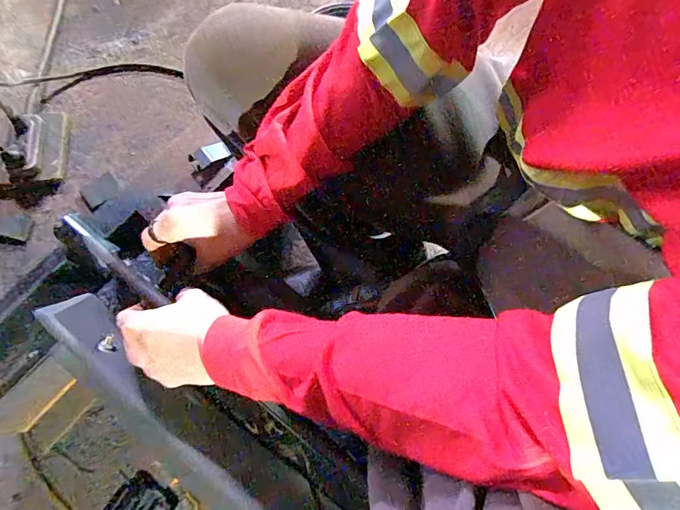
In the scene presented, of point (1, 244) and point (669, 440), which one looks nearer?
point (669, 440)

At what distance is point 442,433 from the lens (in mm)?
253

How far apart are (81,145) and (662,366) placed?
957 millimetres

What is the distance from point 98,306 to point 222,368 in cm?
21.3

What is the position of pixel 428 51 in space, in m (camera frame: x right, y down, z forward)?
(0.064, -0.148, 0.319)

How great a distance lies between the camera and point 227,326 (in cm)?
34.6

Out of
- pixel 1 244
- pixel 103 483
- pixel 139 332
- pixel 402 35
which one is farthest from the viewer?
pixel 1 244

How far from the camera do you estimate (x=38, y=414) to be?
27.29 inches

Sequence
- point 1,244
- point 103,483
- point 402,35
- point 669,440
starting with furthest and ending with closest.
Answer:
point 1,244, point 103,483, point 402,35, point 669,440

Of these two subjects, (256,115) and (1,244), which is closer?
(256,115)

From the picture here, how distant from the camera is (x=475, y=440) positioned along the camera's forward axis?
23.7cm

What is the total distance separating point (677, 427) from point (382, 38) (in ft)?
0.957

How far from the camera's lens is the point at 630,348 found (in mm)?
200

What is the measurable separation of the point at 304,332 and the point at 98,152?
2.408 feet

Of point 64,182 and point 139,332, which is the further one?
point 64,182

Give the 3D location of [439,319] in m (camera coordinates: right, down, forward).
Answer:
(0.070, 0.045, 0.307)

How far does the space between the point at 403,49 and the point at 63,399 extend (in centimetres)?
72.8

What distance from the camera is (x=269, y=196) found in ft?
1.328

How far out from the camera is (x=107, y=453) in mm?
681

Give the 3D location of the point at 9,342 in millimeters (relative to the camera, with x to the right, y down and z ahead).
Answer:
(-370, 97, 492)

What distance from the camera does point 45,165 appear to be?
32.02 inches

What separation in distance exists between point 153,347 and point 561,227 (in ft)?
1.163

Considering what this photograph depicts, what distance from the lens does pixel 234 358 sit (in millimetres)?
328
